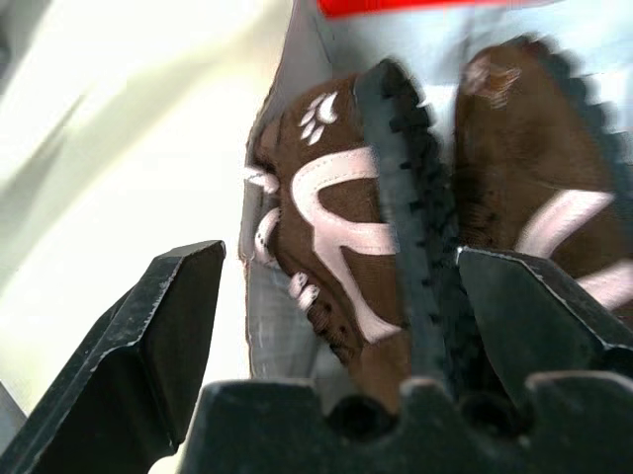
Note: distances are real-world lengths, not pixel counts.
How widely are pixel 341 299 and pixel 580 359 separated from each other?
89 millimetres

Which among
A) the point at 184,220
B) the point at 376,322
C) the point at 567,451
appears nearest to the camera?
the point at 567,451

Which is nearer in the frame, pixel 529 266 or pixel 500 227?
pixel 529 266

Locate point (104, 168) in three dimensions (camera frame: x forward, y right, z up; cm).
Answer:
(28.1, -15.0, 4.9)

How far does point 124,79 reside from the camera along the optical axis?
0.294m

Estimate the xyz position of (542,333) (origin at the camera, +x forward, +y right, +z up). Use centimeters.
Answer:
(7.0, 4.2, -1.7)

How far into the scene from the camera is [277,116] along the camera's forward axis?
150 mm

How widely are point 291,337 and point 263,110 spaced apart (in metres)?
0.092

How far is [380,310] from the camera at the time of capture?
13.2 cm

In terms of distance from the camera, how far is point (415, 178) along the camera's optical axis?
0.404 ft

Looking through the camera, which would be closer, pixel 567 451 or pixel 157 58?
pixel 567 451

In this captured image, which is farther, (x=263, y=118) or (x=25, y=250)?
(x=25, y=250)

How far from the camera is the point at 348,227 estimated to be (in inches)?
5.29

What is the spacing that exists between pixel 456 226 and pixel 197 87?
216 mm

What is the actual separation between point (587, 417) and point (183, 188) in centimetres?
24.8

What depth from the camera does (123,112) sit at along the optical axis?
0.288 m

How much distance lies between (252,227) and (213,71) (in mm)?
170

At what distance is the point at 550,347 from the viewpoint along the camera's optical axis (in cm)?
6.8

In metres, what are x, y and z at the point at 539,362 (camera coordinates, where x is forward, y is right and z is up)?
(0.070, 0.042, -0.023)

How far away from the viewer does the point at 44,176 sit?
29.5 centimetres

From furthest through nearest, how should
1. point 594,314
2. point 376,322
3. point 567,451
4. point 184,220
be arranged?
1. point 184,220
2. point 376,322
3. point 594,314
4. point 567,451

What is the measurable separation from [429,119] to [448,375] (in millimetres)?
85

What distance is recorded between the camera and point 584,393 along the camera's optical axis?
1.92 inches
